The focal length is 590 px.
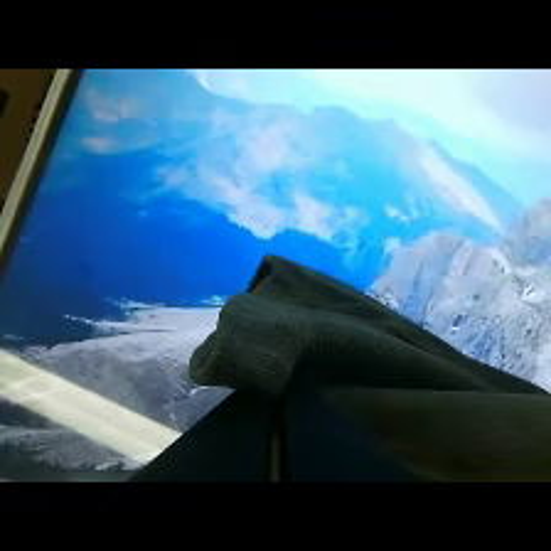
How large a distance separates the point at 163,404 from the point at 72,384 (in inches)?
3.09

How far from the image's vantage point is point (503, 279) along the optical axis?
0.393m

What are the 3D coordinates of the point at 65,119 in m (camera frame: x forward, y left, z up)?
(0.479, 0.155, 0.135)

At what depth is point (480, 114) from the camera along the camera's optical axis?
39.8 centimetres

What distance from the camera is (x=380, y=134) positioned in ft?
1.360

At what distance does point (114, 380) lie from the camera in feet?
1.508

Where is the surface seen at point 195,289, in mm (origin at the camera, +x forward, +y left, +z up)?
(446, 46, -2)

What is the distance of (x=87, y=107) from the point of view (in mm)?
474

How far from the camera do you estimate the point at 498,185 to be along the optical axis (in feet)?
1.295

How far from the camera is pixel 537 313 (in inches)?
15.21

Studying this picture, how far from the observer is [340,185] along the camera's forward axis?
1.379ft

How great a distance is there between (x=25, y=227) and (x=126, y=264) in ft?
0.313

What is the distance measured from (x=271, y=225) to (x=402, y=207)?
3.66 inches

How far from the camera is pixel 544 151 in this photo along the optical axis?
38.8 cm

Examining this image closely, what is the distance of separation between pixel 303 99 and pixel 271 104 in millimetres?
24

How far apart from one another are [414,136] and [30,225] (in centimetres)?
30.7

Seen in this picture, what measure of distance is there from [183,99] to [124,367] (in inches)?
8.34

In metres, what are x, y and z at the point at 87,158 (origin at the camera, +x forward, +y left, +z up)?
(0.472, 0.135, 0.102)
